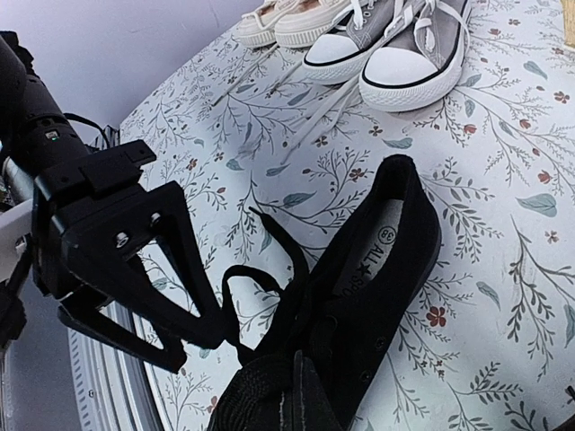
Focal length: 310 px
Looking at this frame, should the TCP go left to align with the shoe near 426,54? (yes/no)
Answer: No.
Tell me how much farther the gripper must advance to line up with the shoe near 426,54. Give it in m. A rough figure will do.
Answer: 0.21
